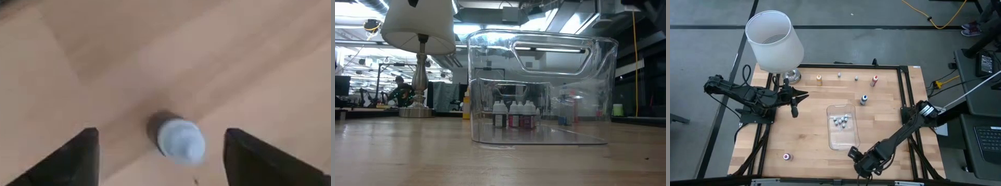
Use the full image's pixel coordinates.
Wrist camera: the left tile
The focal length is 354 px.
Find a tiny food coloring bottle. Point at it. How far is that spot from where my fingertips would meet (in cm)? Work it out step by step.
Where the fingertips would meet: pixel (158, 151), depth: about 10.9 cm
Tiny food coloring bottle: pixel (179, 140), depth: about 15.1 cm
Forward = object depth - fingertip depth = 15.1 - 10.9 = 4.2 cm
Right of the fingertips: about 1.3 cm
Down from the fingertips: about 0.2 cm
Distance = sqrt(forward^2 + right^2 + down^2) = sqrt(4.2^2 + 1.3^2 + 0.2^2) = 4.4 cm
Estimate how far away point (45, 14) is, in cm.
16.3
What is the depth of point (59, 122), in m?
0.17
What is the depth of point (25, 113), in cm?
16.5
